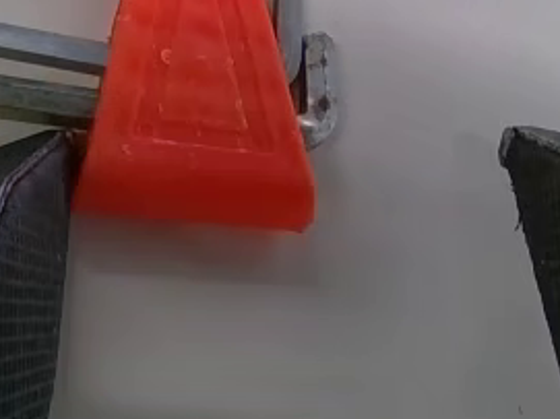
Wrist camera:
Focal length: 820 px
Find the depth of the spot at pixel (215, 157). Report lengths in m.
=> 0.093 m
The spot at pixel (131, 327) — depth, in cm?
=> 10.3 cm
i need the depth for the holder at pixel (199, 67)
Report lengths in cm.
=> 9.5 cm
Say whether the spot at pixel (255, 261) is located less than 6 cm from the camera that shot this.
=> no
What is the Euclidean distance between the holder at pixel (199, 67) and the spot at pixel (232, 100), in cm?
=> 0.6 cm
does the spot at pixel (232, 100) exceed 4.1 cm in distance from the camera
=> yes
